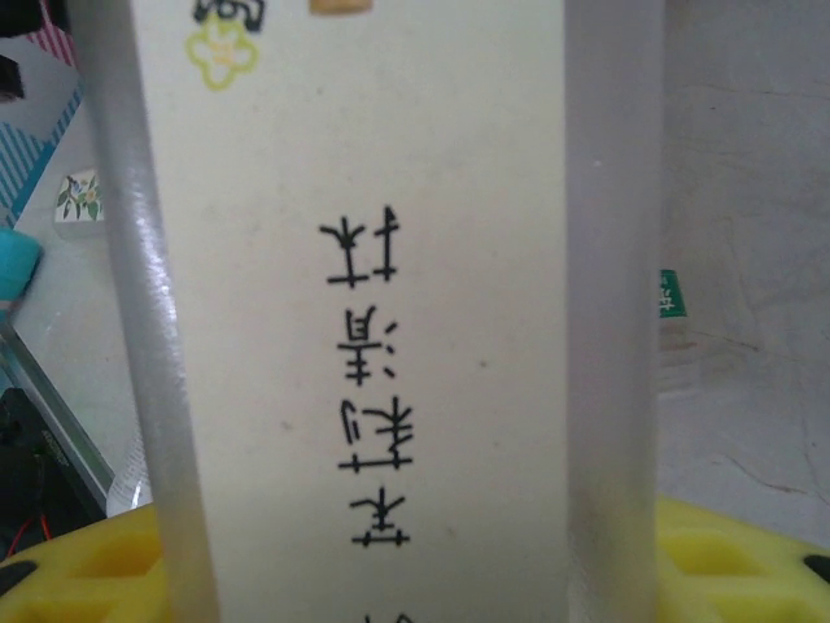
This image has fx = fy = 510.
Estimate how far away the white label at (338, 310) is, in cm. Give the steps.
True size ~ 4.2 cm
Endpoints: (178, 312), (565, 309)
Size in the image = sqrt((565 - 178)**2 + (312 - 309)**2) = 387 px
Distance from the camera = focal length * true size / size in the image = 510 * 4.2 / 387 = 5.5 cm
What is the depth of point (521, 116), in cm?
5.3
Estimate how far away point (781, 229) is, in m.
0.211
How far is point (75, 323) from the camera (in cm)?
43.8
